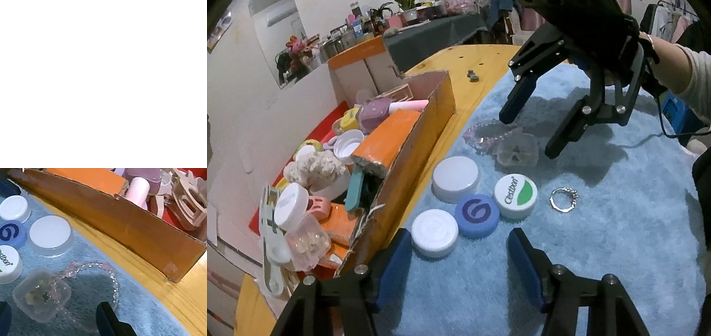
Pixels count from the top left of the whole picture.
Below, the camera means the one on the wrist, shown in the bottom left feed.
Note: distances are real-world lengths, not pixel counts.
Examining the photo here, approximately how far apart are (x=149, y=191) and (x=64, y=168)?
75 millimetres

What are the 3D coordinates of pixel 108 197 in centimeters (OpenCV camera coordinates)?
(0.5, -3.8, 12.8)

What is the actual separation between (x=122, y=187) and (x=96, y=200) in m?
0.025

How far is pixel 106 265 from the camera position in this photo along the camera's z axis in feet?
0.506

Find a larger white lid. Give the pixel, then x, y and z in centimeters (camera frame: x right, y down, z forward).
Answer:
(51, 235), at (-4.3, -1.4, 15.0)

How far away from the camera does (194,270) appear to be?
6.80 inches

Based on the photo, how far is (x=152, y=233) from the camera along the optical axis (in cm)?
13.4

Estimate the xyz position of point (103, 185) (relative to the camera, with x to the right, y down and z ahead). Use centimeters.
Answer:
(0.2, -5.2, 14.3)

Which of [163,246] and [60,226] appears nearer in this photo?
[163,246]

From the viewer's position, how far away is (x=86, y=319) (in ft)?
0.417

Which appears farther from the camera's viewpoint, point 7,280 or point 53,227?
point 53,227

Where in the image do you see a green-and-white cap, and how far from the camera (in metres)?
(2, 264), 0.128 metres

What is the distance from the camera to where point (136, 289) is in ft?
0.480

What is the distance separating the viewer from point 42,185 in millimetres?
171

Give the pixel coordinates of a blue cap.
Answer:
[10, 232]

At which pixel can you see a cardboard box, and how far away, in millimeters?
(118,219), 145 millimeters

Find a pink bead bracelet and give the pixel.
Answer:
(102, 270)

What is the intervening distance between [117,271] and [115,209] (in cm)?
4.9

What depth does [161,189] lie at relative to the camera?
0.572 feet

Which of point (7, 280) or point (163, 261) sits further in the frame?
point (163, 261)

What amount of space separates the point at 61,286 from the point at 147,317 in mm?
69

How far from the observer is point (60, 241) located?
5.85 inches

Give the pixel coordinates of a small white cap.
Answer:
[13, 209]
